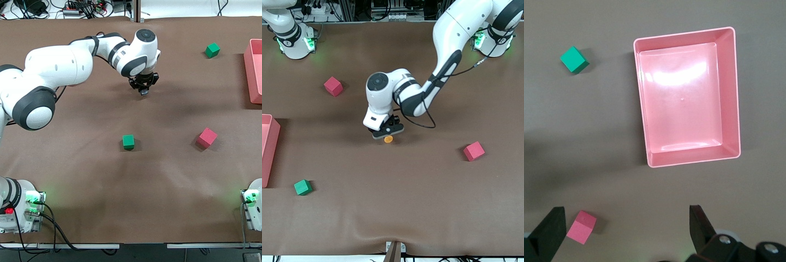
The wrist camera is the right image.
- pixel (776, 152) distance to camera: 667 millimetres
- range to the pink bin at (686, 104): 628 millimetres
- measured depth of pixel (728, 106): 593 millimetres
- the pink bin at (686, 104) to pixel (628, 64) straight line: 204 millimetres
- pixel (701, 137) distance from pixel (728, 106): 121 millimetres
